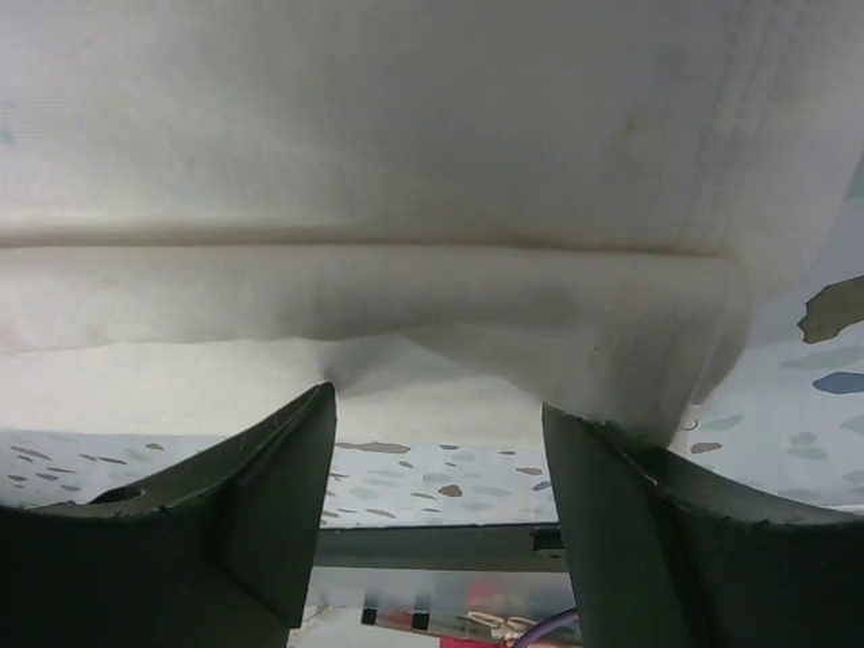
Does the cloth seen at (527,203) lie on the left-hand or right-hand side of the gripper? right
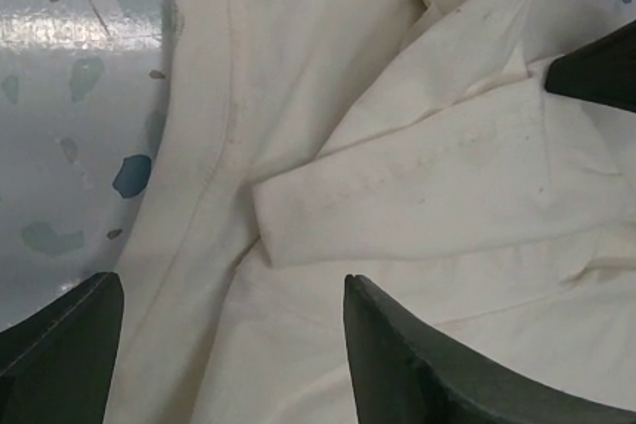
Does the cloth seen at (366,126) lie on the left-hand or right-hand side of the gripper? right
